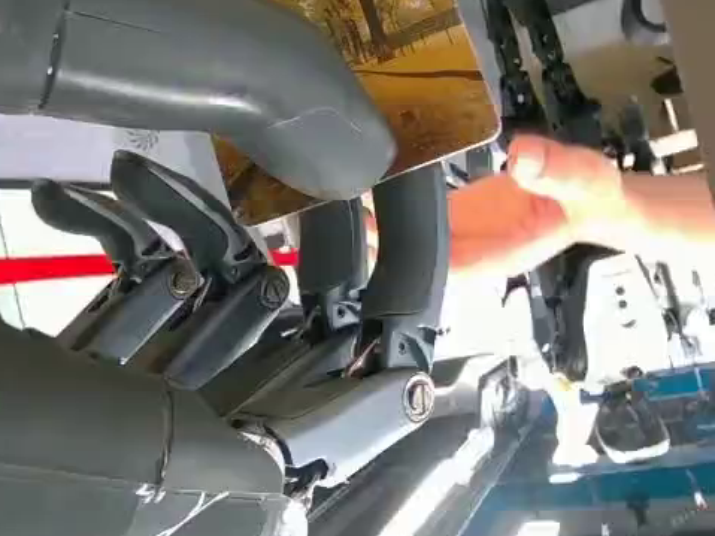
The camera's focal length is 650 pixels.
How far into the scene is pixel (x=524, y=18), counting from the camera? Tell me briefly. From the viewpoint of this photo, pixel (x=524, y=18) is 2.10 meters away.
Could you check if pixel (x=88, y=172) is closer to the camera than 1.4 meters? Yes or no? No.
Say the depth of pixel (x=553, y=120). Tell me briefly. Pixel (x=553, y=120) is at a depth of 2.09 meters.
